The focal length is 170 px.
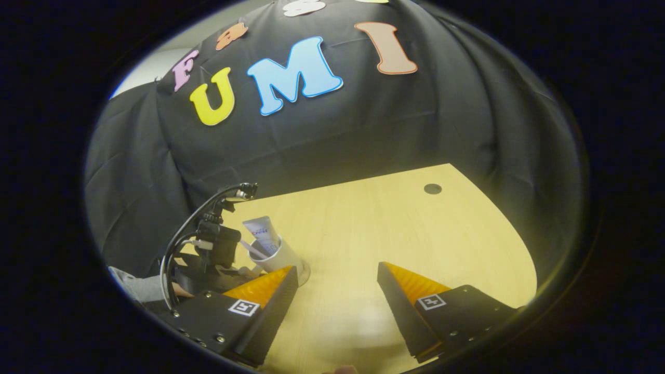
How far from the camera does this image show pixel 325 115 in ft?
1.692

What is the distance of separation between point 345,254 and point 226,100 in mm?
844

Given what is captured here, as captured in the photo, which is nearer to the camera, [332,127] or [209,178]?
[332,127]

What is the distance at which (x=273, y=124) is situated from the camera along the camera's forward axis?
1.903 feet

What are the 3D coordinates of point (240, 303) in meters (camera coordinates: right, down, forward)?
(-0.053, 0.073, 0.063)

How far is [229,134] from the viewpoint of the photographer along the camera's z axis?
24.76 inches

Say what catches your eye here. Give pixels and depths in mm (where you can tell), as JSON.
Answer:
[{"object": "grey sleeve", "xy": [135, 285]}, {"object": "coaster", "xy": [305, 272], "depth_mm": 308}, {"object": "cup", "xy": [280, 255]}]

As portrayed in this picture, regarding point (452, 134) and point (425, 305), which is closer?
point (425, 305)

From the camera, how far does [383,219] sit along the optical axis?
390 mm

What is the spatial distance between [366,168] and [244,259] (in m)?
0.531

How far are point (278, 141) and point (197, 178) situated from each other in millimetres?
655

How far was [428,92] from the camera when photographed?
395mm

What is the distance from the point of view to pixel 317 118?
1.736ft

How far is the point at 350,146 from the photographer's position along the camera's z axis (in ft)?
1.854

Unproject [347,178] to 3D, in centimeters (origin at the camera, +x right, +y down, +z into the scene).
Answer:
(5.3, -5.7, 63.9)

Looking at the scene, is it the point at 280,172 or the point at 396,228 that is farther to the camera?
the point at 280,172

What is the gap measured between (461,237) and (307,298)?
338 millimetres

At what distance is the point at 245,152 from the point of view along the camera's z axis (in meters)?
0.667
